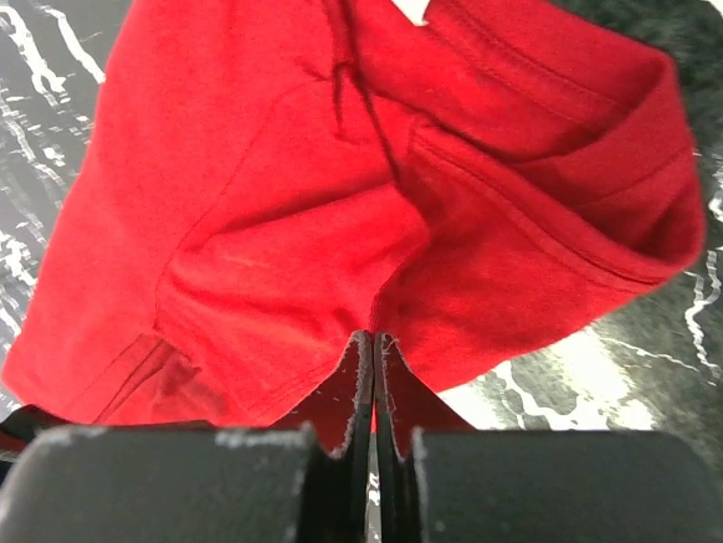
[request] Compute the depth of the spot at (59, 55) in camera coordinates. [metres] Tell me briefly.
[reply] The spot at (59, 55) appears at a camera distance of 0.303 m.
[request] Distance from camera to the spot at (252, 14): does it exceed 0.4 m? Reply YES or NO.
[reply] NO
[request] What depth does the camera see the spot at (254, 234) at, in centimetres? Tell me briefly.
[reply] In this image, the depth of the spot at (254, 234) is roughly 23.5 cm.
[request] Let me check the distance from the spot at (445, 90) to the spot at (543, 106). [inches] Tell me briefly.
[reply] The spot at (445, 90) and the spot at (543, 106) sit about 1.4 in from each other.
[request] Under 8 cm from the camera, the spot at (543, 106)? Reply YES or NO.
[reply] NO
